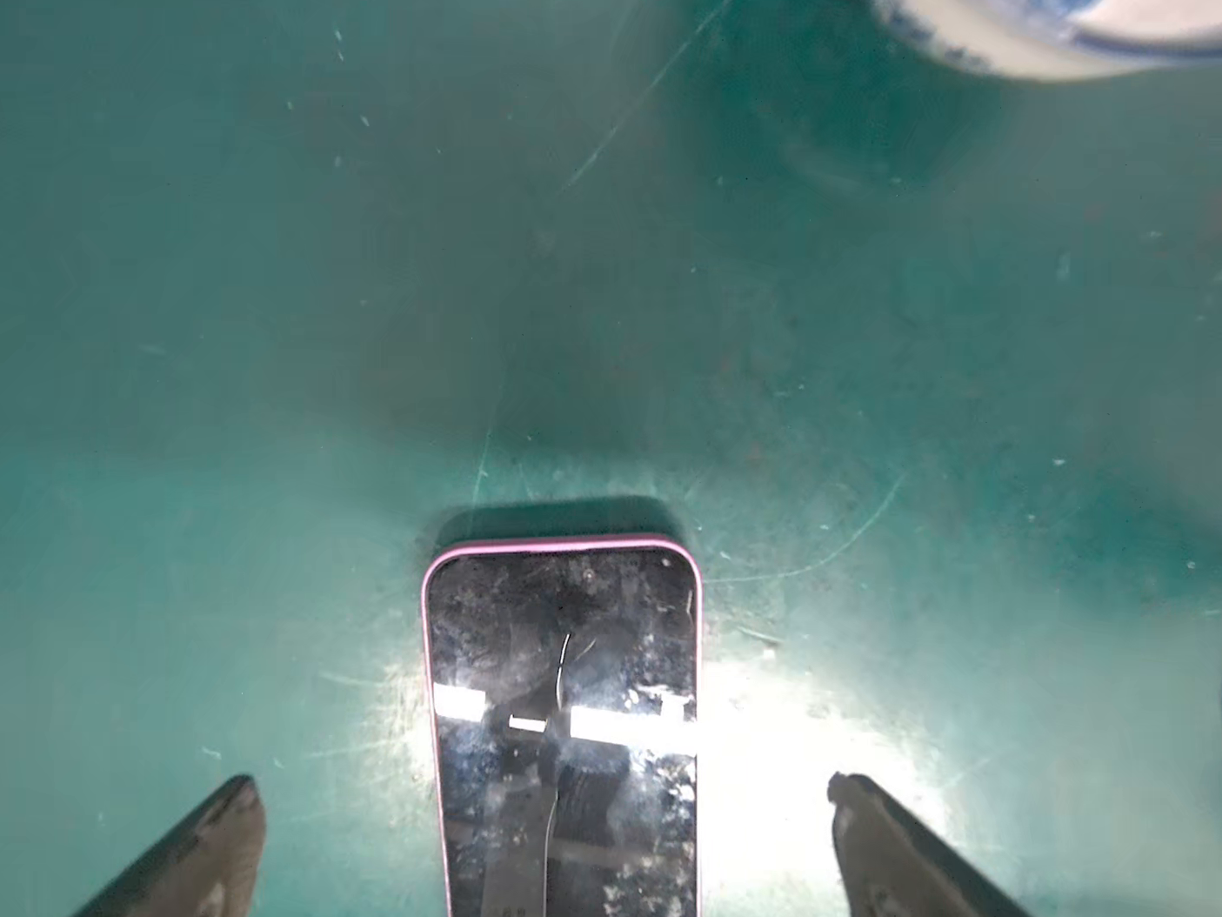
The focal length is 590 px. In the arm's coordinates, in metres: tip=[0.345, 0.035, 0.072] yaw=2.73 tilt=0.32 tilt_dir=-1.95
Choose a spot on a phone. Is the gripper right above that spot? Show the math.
Phone: at (564, 623)
Going straight down, the gripper lands at: (540, 650)
Gap right in the image ≈ 0.006 m
Gap up in the image ≈ 0.007 m
Image right, in the arm's axes = (cos(yaw), sin(yaw)) = (cos(2.73), sin(2.73)) = (-0.916, 0.400)
Image up, in the arm's axes = (-sin(yaw), cos(yaw)) = (-0.400, -0.916)
Move = gap right × image right + gap up × image up = 0.006 × (-0.916, 0.400) + 0.007 × (-0.400, -0.916) = (-0.008, -0.004) m
New position = tip + move = (0.345, 0.035) + (-0.008, -0.004) = (0.337, 0.031) m
Length of the move = √((-0.008)² + (-0.004)²) = 0.009 m
Lined up (within 0.02 m)? 0.009 < 0.02, so yes
